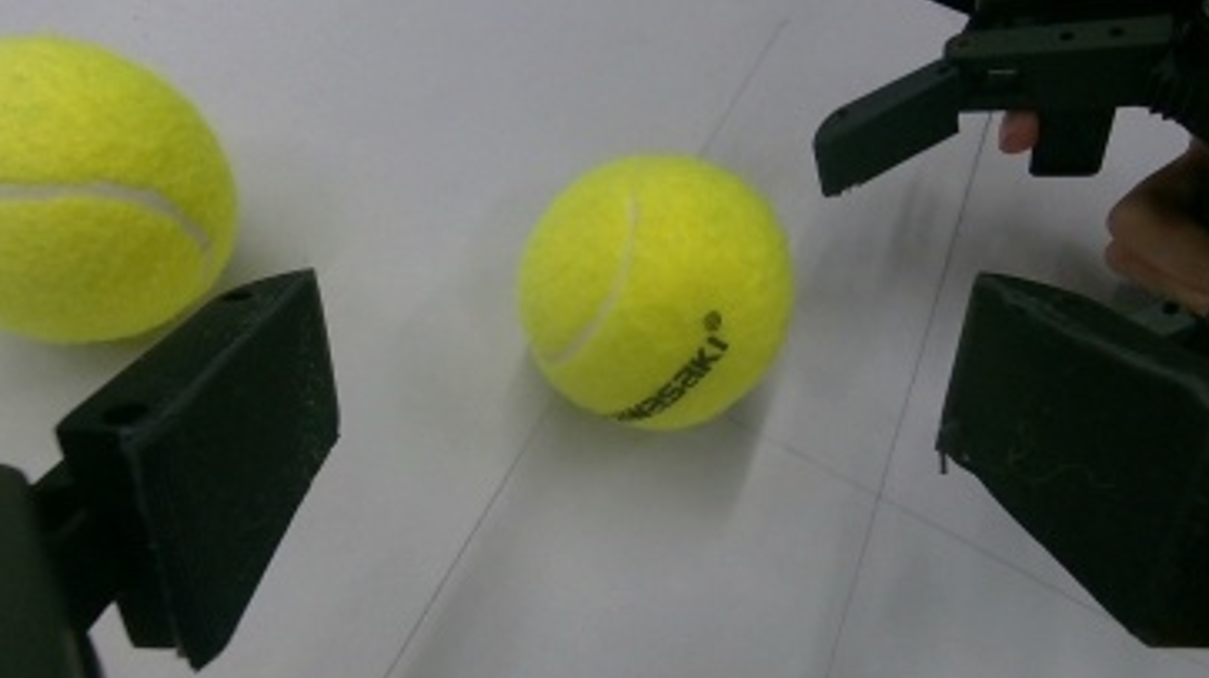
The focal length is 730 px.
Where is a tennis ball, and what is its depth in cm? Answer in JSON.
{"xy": [61, 188], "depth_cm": 14.0}
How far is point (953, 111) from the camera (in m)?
0.200
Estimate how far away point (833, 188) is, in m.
0.213
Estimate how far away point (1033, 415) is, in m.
0.081
